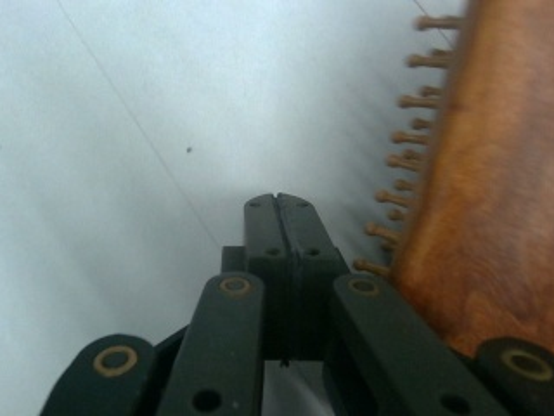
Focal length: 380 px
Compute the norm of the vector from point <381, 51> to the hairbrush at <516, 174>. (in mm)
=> 64 mm
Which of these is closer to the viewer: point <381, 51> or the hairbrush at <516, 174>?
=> the hairbrush at <516, 174>
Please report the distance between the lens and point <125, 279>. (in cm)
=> 11.6 cm
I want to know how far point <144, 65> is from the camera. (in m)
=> 0.119 m
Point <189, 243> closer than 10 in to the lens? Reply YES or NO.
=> YES
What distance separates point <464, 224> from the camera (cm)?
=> 7.2 cm
